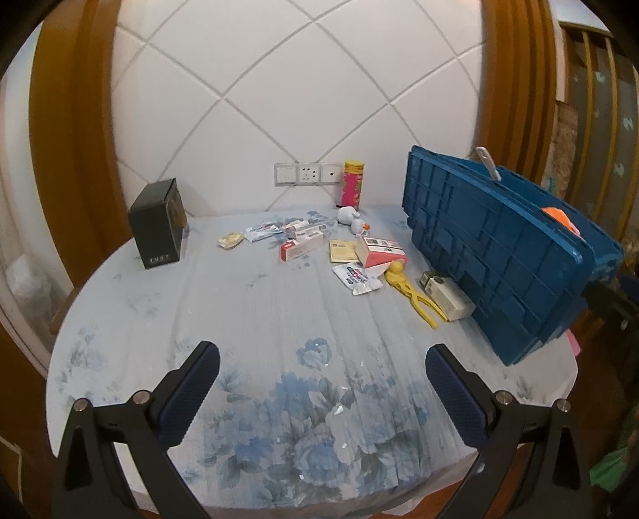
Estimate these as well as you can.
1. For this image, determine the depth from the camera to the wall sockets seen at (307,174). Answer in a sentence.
I'd say 0.871 m.
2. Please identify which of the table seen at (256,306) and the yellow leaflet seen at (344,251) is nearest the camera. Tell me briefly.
Should be the table.
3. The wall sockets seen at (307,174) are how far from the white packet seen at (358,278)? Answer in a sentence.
It's about 0.477 m.
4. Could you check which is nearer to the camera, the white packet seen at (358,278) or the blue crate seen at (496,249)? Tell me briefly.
Should be the blue crate.
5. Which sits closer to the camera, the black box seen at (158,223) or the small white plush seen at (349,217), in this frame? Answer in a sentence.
The black box is nearer.
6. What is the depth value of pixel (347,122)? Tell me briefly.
Approximately 0.793 m.
